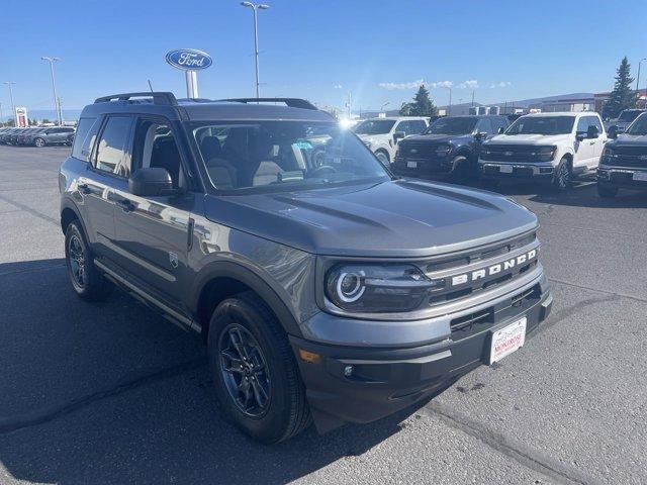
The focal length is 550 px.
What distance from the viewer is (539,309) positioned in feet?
10.9

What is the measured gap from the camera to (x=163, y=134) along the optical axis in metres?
3.93

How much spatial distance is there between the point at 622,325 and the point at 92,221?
4.80m

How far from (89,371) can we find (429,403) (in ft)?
8.11

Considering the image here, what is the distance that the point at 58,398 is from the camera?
12.0ft

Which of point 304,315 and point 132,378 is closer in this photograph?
point 304,315

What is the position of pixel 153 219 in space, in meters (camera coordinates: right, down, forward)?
(-1.20, -0.16, 3.85)

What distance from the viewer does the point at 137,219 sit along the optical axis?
4.06 m

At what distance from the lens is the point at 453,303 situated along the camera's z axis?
2.77 metres

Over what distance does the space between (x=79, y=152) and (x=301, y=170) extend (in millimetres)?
2807

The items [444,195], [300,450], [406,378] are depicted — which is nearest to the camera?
[406,378]

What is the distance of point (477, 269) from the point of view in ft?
9.45

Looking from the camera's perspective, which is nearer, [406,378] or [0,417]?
[406,378]

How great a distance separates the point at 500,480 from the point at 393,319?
1056 mm

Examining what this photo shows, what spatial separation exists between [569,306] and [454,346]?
10.1 ft

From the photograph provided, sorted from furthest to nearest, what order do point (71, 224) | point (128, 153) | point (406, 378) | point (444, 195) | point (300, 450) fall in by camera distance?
point (71, 224), point (128, 153), point (444, 195), point (300, 450), point (406, 378)

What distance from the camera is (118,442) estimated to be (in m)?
3.17

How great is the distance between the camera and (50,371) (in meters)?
4.05

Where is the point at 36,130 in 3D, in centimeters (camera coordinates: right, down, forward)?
(-2375, -926, 4534)

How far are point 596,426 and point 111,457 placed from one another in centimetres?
281

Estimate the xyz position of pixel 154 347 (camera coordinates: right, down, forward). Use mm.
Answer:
(-1383, 854, 4469)

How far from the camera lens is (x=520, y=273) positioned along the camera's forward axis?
3271mm

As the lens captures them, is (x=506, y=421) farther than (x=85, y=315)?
No
